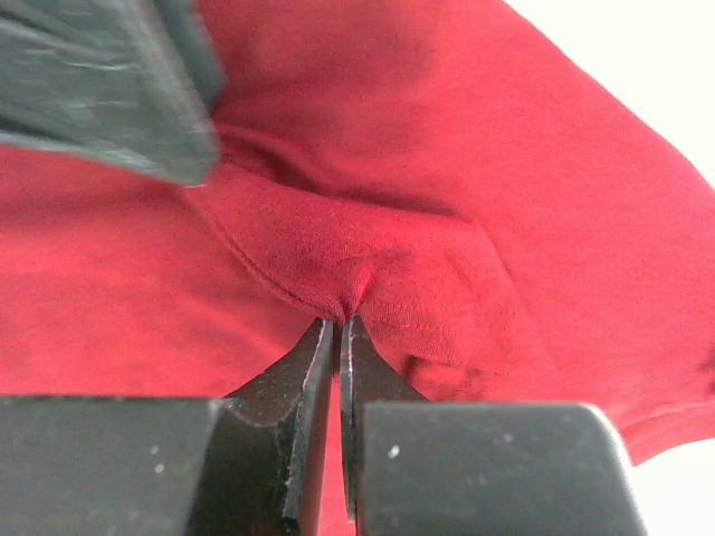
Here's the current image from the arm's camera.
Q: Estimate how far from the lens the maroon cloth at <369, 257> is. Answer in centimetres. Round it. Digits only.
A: 15
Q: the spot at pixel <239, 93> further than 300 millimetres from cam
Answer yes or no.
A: no
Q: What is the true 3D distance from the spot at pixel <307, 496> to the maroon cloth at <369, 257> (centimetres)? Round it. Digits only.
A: 10
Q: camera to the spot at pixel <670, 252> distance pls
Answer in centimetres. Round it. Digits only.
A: 17
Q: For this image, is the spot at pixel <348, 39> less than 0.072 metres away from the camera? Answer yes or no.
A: no
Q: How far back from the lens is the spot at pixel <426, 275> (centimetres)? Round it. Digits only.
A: 16
